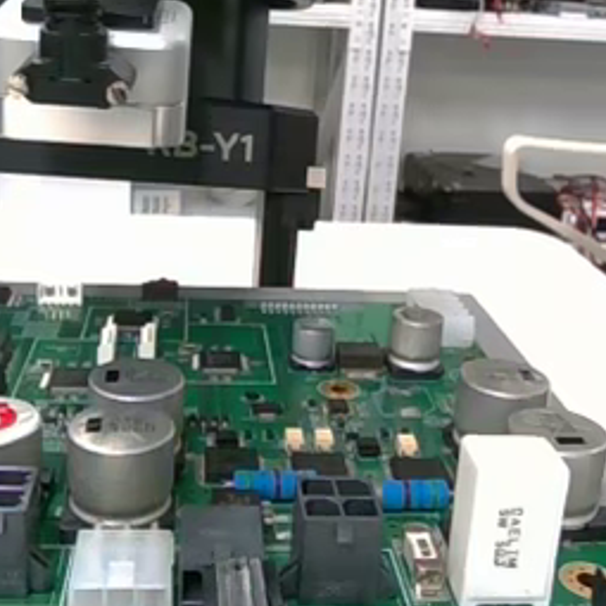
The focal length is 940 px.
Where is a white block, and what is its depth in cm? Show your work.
Location: (507, 514)
Endpoints: (500, 605), (515, 435)
Size in pixels = sqrt((515 - 500)^2 + (605 - 435)^2) = 171 px
Actual size ≈ 2.8 cm
Distance from the camera = focal length * actual size / size in pixels = 940 * 2.8 / 171 = 15.4 cm
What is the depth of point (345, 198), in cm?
263.7
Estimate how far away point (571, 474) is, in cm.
16.9
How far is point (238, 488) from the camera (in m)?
0.177
